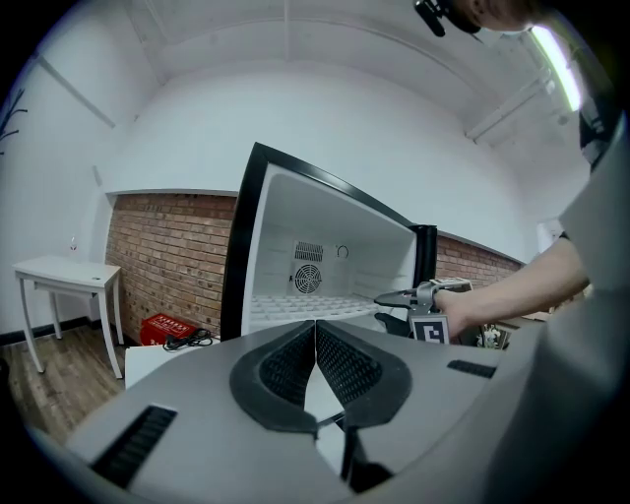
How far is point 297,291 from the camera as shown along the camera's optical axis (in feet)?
1.275

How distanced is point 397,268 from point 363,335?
336mm

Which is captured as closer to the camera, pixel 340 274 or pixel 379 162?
pixel 340 274

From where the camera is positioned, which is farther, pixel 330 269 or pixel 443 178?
pixel 443 178

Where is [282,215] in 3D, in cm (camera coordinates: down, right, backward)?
(-7.3, -6.7, -30.2)

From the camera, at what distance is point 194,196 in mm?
860

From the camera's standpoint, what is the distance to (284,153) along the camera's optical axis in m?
0.160

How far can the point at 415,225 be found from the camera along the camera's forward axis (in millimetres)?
332

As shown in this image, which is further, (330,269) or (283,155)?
(330,269)

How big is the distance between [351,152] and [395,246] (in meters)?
0.755

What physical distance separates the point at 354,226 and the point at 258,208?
0.775 feet

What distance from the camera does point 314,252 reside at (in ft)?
1.395

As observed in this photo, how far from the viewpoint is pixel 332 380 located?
82 mm

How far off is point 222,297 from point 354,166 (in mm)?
943

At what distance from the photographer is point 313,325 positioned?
0.332ft

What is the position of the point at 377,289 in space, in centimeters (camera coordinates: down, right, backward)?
(11.6, 18.2, -40.2)

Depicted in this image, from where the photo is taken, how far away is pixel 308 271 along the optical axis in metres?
0.403

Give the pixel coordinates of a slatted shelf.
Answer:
(294,305)
